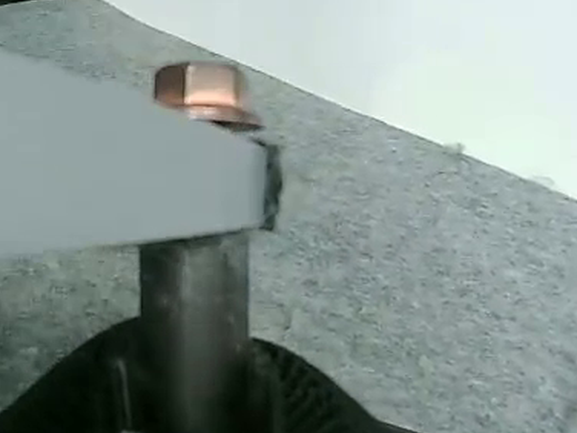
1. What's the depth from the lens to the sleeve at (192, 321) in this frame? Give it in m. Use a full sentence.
The depth at the sleeve at (192, 321) is 0.102 m.
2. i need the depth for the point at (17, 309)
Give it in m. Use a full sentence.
The camera sees the point at (17, 309) at a depth of 0.298 m.
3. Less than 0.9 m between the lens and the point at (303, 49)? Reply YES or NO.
YES
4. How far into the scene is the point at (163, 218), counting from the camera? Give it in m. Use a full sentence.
The distance from the camera to the point at (163, 218) is 0.085 m.
